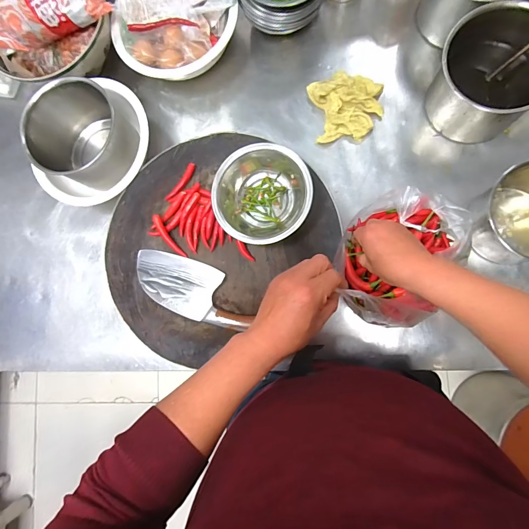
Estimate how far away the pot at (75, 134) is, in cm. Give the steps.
Opposite edges: (20, 131), (140, 131)
Physical size ≈ 22.5 cm
Size in pixels = 140 - 20 = 120 px
Focal length ≈ 330 px
Distance = focal length · physical size / size in pixels = 330 · 22.5 / 120 = 61.9 cm
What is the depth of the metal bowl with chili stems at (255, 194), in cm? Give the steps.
Opposite edges: (264, 142), (264, 245)
Physical size ≈ 17.1 cm
Size in pixels = 245 - 142 = 103 px
Distance = focal length · physical size / size in pixels = 330 · 17.1 / 103 = 54.8 cm
